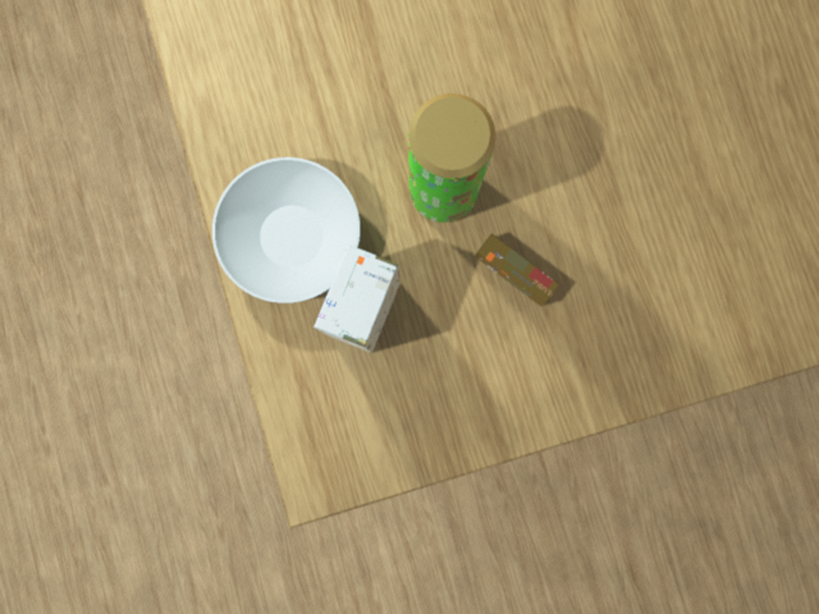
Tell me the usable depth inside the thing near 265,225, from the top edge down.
26 mm
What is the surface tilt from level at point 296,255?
0°
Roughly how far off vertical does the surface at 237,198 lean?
44°
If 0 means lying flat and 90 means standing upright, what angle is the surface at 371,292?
0°
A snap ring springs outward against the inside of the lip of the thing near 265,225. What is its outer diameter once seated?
105 mm
